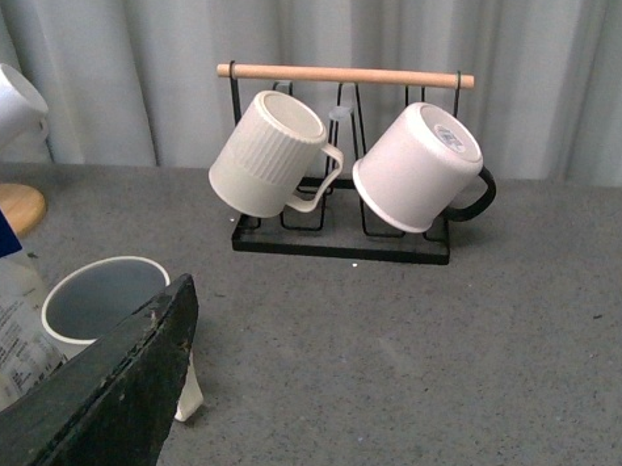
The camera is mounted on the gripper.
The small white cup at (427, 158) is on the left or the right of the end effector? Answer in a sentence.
I'd say right.
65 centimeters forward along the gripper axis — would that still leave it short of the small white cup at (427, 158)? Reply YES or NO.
NO
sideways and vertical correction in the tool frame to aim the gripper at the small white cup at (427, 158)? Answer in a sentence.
You'd move 4.8 centimeters right and 14.3 centimeters down.
